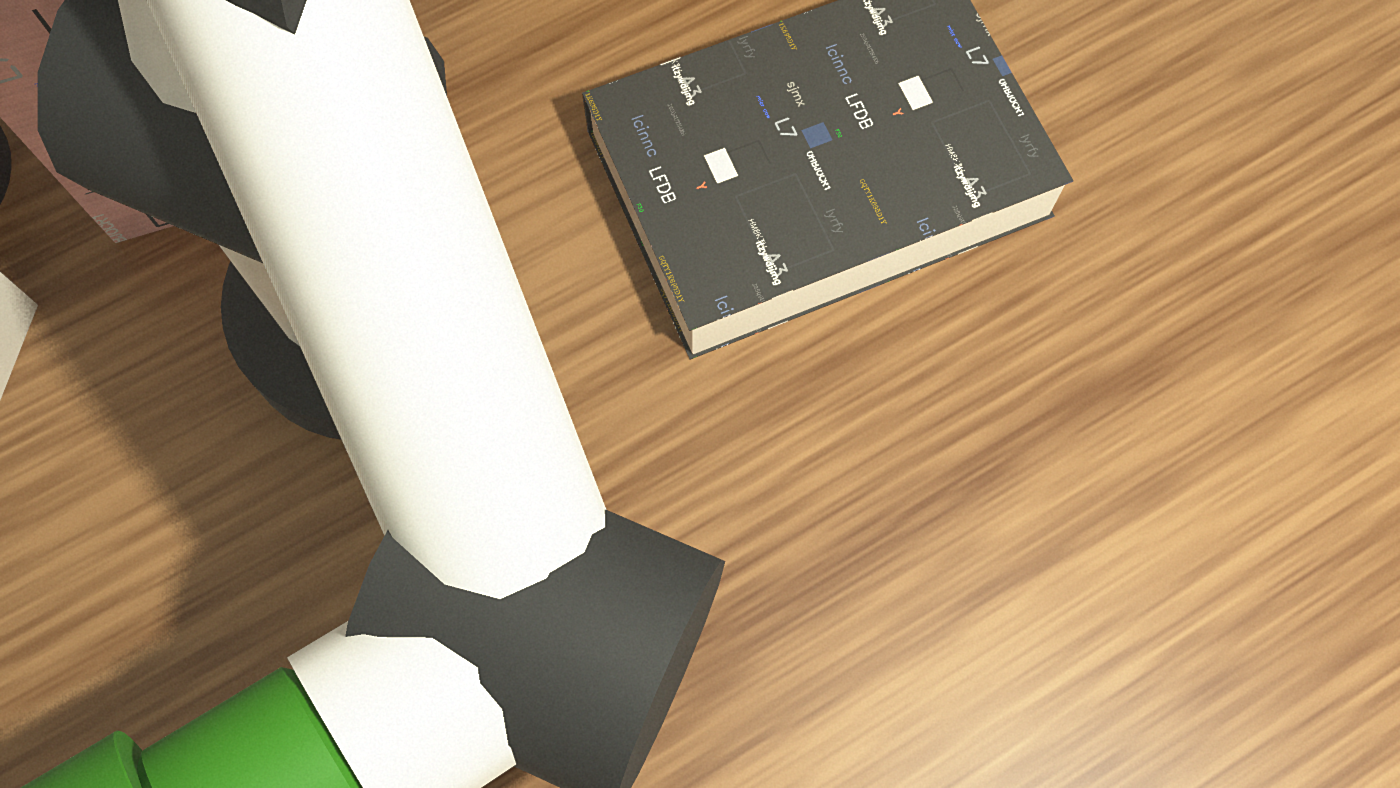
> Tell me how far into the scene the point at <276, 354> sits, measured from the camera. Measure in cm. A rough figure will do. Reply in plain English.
Around 56 centimeters.
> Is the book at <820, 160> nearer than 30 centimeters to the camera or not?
nope
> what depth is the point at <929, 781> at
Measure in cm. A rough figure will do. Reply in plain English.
54 centimeters from the camera.
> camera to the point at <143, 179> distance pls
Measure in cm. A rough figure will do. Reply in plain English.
Around 41 centimeters.
